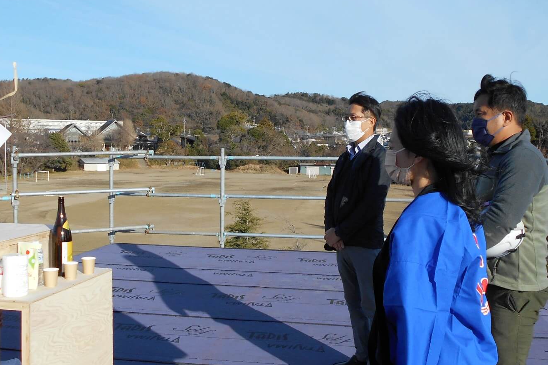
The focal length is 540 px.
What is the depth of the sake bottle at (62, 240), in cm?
205.1
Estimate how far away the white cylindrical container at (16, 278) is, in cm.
170.6
